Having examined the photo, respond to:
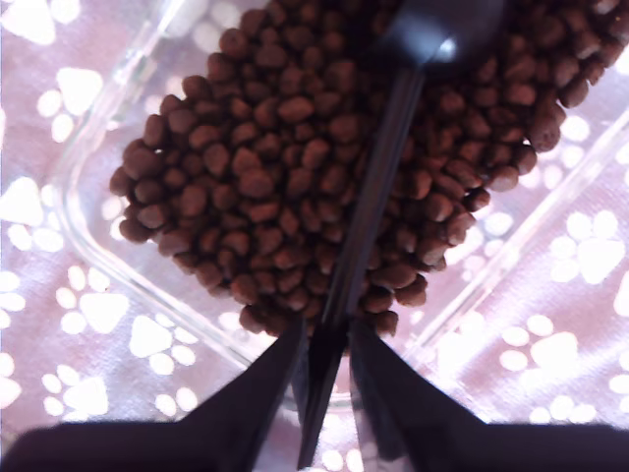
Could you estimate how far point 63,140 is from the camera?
180 mm

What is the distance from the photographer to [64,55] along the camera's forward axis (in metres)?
0.173

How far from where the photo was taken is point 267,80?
0.445 ft

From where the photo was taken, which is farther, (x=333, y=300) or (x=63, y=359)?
(x=63, y=359)

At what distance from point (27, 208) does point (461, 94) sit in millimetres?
175

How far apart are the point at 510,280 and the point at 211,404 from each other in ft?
0.484

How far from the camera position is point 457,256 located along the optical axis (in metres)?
0.188

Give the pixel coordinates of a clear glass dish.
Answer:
[98, 246]

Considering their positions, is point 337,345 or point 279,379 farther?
point 337,345

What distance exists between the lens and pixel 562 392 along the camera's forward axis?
0.203 metres

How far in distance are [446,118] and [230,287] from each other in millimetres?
86

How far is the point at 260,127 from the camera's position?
13.3cm

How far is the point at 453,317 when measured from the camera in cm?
19.5

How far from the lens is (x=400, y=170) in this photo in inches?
5.54

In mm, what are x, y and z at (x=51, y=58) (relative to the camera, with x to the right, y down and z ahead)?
(-105, -70, 173)

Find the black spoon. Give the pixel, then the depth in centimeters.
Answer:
(378,167), 12.2 centimeters

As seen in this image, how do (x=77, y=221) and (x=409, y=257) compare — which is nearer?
(x=409, y=257)

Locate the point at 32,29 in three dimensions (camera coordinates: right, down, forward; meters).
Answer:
(-0.111, -0.080, 0.171)

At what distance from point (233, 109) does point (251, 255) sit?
44 millimetres
